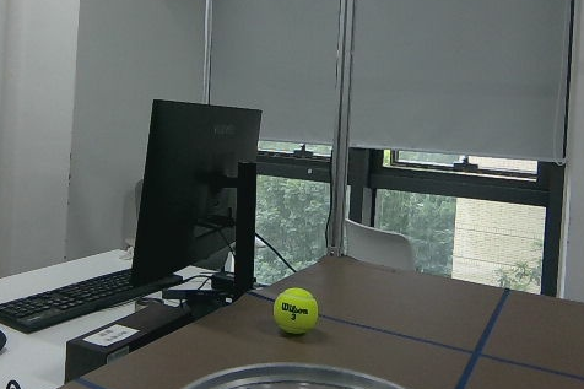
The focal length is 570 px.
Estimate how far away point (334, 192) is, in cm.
135.8
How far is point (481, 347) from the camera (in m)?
0.855
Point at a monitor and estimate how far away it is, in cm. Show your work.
Pixel: (196, 214)
Edges: (193, 263), (208, 105)
Size in pixels = √((208 − 193)² + (263 − 105)²) = 159 px
Actual size ≈ 31.5 cm
Distance from the camera = focal length × actual size / size in pixels = 570 × 31.5 / 159 = 112.9 cm
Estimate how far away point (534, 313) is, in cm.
102.9
